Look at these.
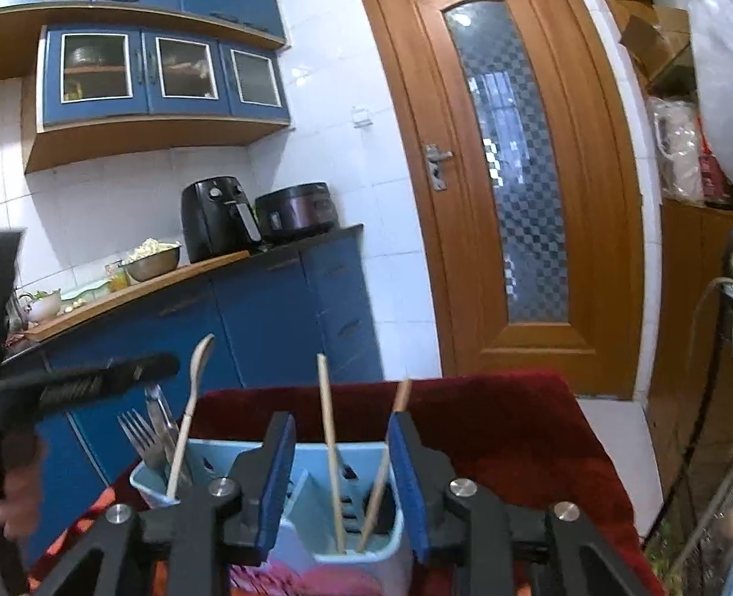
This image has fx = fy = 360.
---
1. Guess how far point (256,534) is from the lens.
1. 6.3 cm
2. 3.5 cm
1.
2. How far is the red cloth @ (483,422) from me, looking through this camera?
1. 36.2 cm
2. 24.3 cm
1.
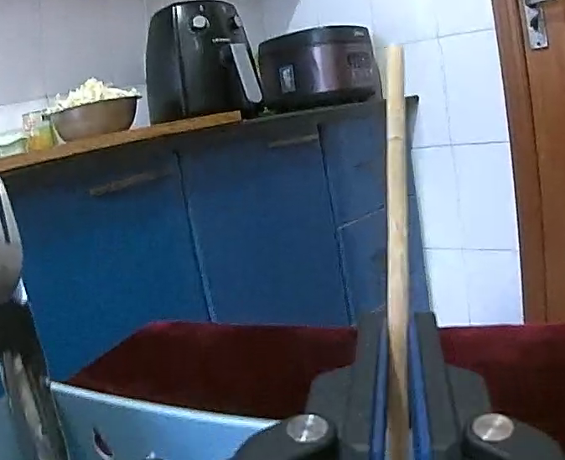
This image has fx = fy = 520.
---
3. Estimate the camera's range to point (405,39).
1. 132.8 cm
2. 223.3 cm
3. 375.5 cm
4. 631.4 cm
1.
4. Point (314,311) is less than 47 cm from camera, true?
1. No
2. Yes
1.
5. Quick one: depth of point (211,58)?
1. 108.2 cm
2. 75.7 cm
1.
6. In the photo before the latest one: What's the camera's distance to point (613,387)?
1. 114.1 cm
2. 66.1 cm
1.
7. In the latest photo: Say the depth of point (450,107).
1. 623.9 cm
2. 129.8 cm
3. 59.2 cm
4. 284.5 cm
2.
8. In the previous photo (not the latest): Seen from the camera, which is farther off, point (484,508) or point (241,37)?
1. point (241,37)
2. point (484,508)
1.
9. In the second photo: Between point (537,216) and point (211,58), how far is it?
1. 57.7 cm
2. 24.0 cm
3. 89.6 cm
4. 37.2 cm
3.
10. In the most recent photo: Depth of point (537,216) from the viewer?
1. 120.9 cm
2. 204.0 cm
1.
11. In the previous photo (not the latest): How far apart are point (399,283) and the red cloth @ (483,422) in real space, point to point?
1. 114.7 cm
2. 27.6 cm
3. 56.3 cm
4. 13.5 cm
1.
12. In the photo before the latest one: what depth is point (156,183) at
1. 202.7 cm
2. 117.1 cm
2.
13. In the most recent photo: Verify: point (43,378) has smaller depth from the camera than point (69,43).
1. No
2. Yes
2.
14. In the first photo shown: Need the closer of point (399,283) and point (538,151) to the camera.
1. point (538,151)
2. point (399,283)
1.
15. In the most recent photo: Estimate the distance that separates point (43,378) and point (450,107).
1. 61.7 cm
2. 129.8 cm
2.
